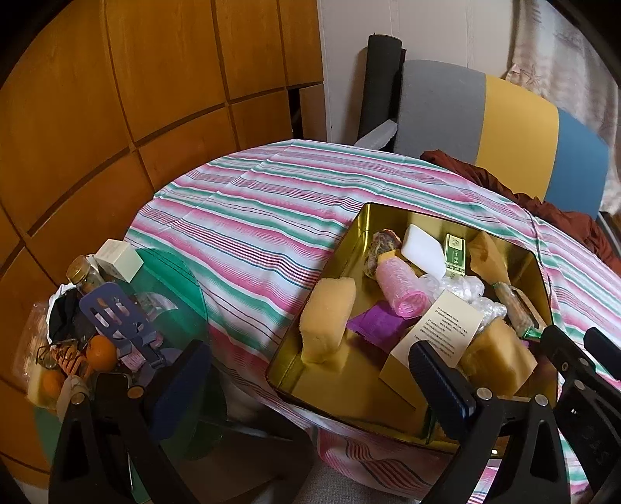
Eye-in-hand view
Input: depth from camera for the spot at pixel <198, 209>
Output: Close to 448 millimeters.
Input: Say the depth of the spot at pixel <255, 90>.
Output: Looks like 726 millimeters.
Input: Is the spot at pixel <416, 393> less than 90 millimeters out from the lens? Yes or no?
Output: No
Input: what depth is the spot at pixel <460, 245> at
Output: I'd estimate 278 millimeters.
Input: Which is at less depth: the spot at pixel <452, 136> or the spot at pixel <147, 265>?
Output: The spot at pixel <147, 265>, by the look of it.
